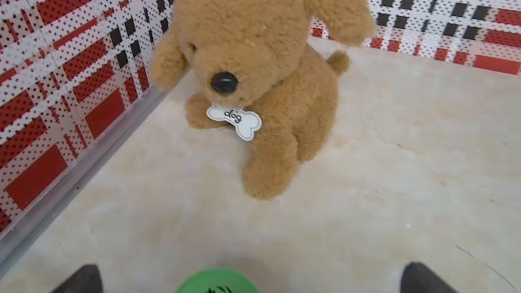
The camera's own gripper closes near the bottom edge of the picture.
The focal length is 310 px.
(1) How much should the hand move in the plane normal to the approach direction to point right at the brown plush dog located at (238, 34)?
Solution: left: 9 mm / up: 33 mm
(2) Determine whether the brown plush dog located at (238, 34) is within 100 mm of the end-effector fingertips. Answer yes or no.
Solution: no
